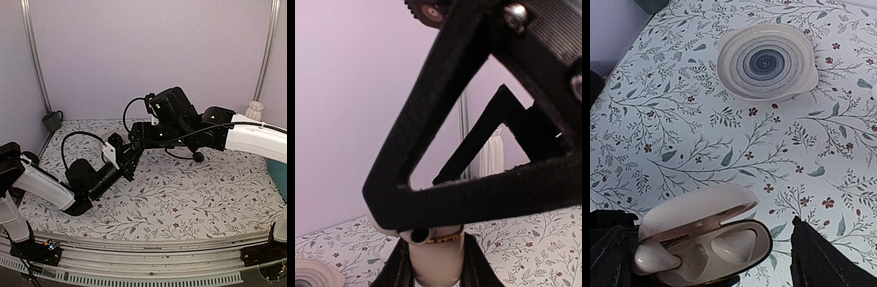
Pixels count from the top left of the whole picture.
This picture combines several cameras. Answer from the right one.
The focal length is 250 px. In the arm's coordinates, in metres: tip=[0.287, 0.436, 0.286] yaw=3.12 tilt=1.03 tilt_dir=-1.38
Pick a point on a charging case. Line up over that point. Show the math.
Charging case: pixel (706, 238)
Spot straight below the gripper: (711, 238)
Error right in the picture ~ -0.002 m
Error up in the picture ~ 0.000 m
Picture right, in the arm's axes = (cos(yaw), sin(yaw)) = (cos(3.12), sin(3.12)) = (-1.000, 0.022)
Picture up, in the arm's axes = (-sin(yaw), cos(yaw)) = (-0.022, -1.000)
Move = error right * picture right + error up * picture up = -0.002 * (-1.000, 0.022) + 0.000 * (-0.022, -1.000) = (0.002, 0.000) m
New position = tip + move = (0.287, 0.436) + (0.002, 0.000) = (0.289, 0.436) m
Distance to move = sqrt(0.002**2 + 0.000**2) = 0.002 m
Lined up to begin with (within 0.02 m)? 0.002 < 0.02, so yes
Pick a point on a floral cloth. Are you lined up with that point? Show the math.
Floral cloth: pixel (713, 148)
Spot straight below the gripper: (711, 238)
Error right in the picture ~ -0.089 m
Error up in the picture ~ 0.162 m
Picture right, in the arm's axes = (cos(yaw), sin(yaw)) = (cos(3.12), sin(3.12)) = (-1.000, 0.022)
Picture up, in the arm's axes = (-sin(yaw), cos(yaw)) = (-0.022, -1.000)
Move = error right * picture right + error up * picture up = -0.089 * (-1.000, 0.022) + 0.162 * (-0.022, -1.000) = (0.085, -0.164) m
New position = tip + move = (0.287, 0.436) + (0.085, -0.164) = (0.372, 0.272) m
Distance to move = sqrt(0.085**2 + (-0.164)**2) = 0.185 m
Lined up (within 0.02 m)? 0.185 >= 0.02, so no
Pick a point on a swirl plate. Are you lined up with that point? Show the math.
Swirl plate: pixel (726, 71)
Spot straight below the gripper: (711, 238)
Error right in the picture ~ -0.050 m (measured parallel to the ground, though from here the point appears right of the landing spot)
Error up in the picture ~ 0.307 m
Picture right, in the arm's axes = (cos(yaw), sin(yaw)) = (cos(3.12), sin(3.12)) = (-1.000, 0.022)
Picture up, in the arm's axes = (-sin(yaw), cos(yaw)) = (-0.022, -1.000)
Move = error right * picture right + error up * picture up = -0.050 * (-1.000, 0.022) + 0.307 * (-0.022, -1.000) = (0.043, -0.308) m
New position = tip + move = (0.287, 0.436) + (0.043, -0.308) = (0.330, 0.128) m
Distance to move = sqrt(0.043**2 + (-0.308)**2) = 0.311 m
Lined up (within 0.02 m)? 0.311 >= 0.02, so no
